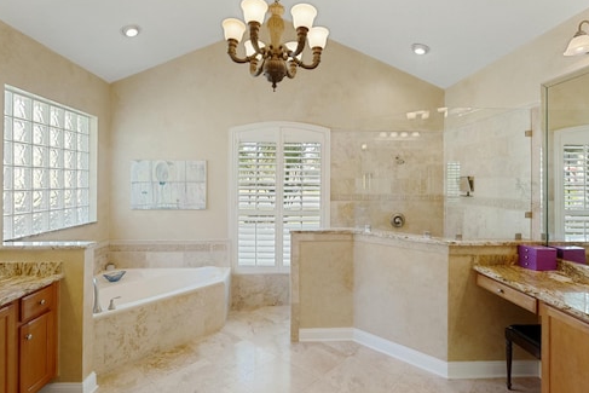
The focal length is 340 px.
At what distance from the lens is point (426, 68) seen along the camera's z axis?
392 cm

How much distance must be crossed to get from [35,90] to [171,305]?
2.24 m

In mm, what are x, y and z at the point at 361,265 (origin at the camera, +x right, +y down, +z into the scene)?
(608, 622, 3153)

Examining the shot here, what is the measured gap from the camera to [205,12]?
10.9 feet

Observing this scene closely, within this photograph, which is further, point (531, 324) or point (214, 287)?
point (214, 287)

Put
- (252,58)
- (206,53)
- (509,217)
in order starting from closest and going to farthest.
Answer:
(252,58) → (509,217) → (206,53)

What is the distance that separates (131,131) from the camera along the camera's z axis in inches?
160

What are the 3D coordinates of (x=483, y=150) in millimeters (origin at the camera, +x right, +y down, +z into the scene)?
(1849, -458, 3319)

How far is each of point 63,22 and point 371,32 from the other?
290 centimetres

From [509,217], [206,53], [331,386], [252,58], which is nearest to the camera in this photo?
[252,58]

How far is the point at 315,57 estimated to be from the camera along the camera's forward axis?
2122 millimetres

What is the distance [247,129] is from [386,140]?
1.65 m

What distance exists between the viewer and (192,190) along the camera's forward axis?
4128 mm

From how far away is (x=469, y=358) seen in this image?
8.72 feet

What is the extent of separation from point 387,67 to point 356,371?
341 cm

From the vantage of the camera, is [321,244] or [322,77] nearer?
[321,244]

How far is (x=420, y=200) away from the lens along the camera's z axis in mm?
3560

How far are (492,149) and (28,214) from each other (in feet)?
14.4

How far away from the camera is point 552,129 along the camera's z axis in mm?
2623

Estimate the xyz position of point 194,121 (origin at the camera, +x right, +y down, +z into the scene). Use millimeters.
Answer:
(-1226, -923, 4090)

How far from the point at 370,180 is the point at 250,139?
4.98ft

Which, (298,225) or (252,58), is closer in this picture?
(252,58)

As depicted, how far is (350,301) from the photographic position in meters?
3.23
